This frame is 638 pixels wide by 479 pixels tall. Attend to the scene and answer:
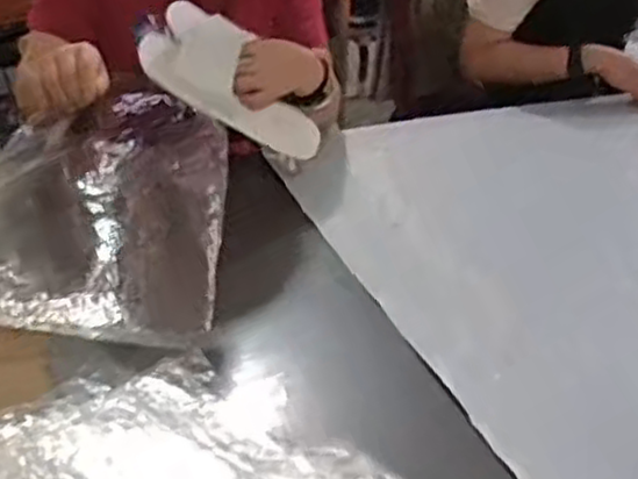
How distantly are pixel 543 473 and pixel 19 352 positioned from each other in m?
0.461

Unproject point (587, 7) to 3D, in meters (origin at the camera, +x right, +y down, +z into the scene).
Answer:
(0.431, -0.372, 1.339)

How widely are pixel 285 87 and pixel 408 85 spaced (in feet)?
2.435

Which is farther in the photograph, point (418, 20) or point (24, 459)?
point (418, 20)

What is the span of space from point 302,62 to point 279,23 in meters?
0.186

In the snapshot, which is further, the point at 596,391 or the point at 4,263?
the point at 4,263

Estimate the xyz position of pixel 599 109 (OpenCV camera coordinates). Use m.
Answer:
(0.440, -0.204, 1.316)

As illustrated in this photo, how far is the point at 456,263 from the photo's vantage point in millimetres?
909

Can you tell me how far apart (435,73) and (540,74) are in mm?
403

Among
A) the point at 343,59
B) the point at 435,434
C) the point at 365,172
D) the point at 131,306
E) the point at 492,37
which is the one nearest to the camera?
the point at 435,434

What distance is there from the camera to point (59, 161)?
92.3cm

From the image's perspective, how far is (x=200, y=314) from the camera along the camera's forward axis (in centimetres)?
81.0

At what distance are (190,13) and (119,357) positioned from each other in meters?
0.491

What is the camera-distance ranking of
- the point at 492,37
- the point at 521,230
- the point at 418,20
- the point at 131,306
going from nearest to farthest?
the point at 131,306 → the point at 521,230 → the point at 492,37 → the point at 418,20

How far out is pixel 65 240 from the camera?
1044 mm

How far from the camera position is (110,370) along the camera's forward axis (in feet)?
2.392

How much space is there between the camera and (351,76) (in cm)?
248.5

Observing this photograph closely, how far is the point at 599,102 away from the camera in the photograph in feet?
4.455

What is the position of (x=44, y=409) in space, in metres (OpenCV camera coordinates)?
(-0.218, 0.135, 0.684)

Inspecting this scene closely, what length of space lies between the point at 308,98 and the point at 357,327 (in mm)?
373

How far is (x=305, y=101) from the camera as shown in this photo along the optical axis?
1073 mm

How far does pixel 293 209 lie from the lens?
3.314 ft

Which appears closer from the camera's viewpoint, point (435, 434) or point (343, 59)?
point (435, 434)
